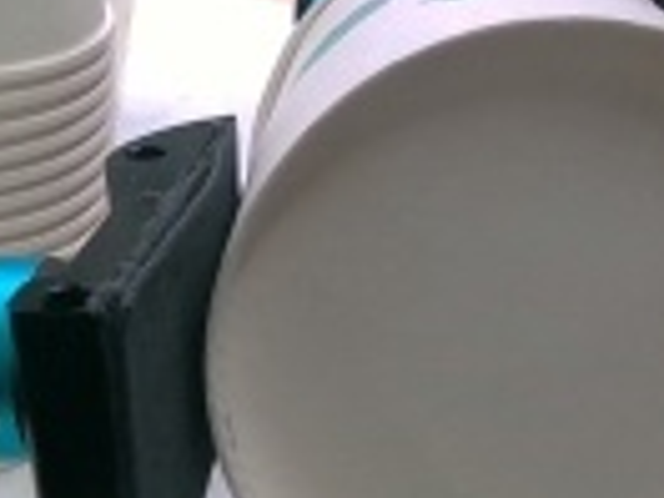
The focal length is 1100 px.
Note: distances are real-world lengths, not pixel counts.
| spatial distance pixel (621, 249) to pixel (158, 57) | 40.0 centimetres. |
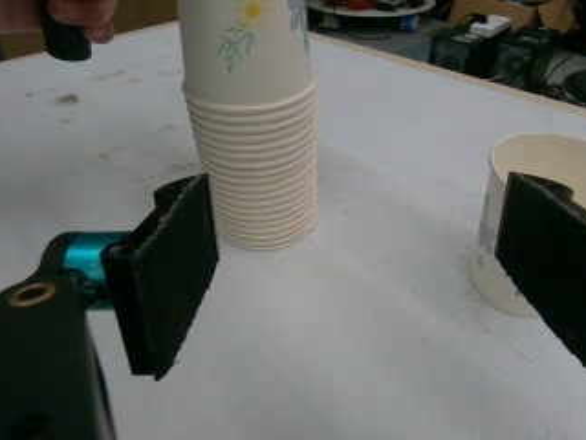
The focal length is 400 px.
| spatial distance pixel (530, 228) to pixel (447, 222) | 19.0 centimetres. |
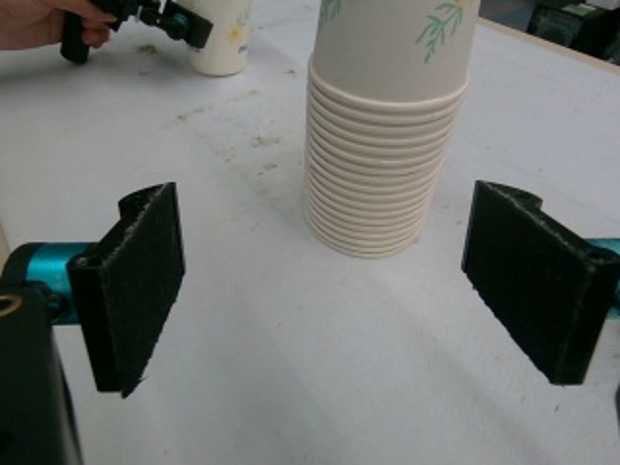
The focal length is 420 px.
| spatial distance pixel (471, 268) to pixel (510, 47) | 42.0 centimetres. |
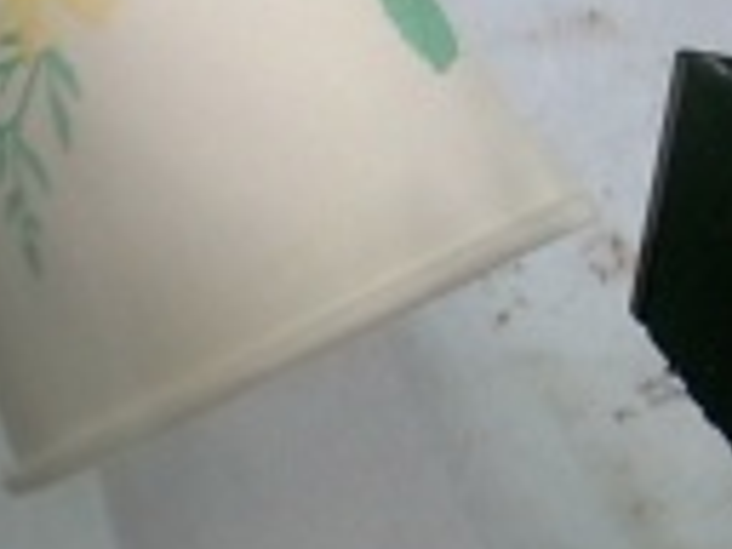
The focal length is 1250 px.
| spatial distance pixel (100, 426) to pixel (523, 71) | 20.5 centimetres. |
